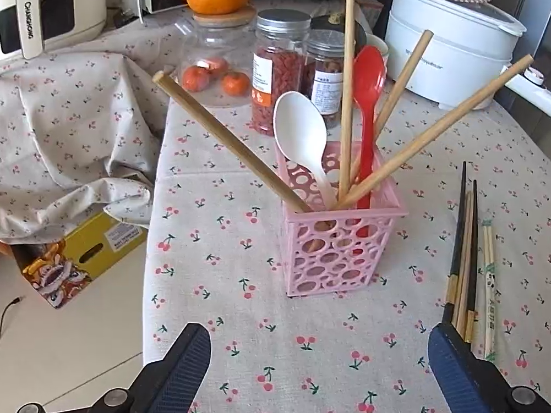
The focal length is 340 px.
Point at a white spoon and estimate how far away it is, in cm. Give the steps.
Position in the image: (301, 126)
Opposite edges: (281, 153), (325, 146)
Apparent span = √((325 − 281)² + (153 − 146)²) = 45 px
Actual span ≈ 3.1 cm
Depth = focal length × actual span / apparent span = 340 × 3.1 / 45 = 23.4 cm
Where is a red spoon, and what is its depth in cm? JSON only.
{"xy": [368, 80], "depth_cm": 22.1}
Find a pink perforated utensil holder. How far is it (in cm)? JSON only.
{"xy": [340, 247], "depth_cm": 23.2}
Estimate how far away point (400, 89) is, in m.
0.232
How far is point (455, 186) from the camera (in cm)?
39.0
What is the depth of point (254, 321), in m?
0.255
